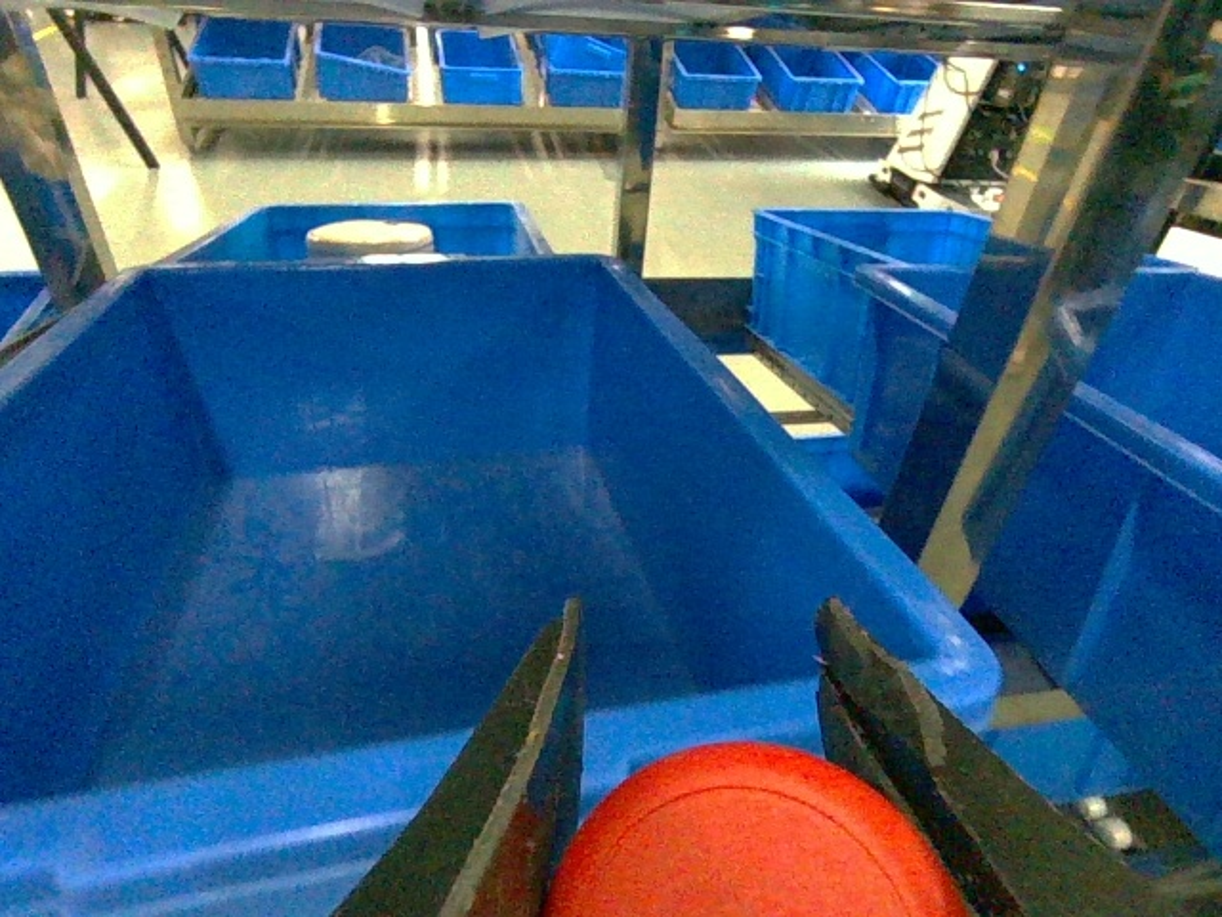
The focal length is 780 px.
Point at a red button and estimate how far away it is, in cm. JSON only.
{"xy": [755, 841], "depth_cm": 6.5}
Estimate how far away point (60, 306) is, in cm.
91.1
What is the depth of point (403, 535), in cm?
56.5
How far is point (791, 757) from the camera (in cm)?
7.4
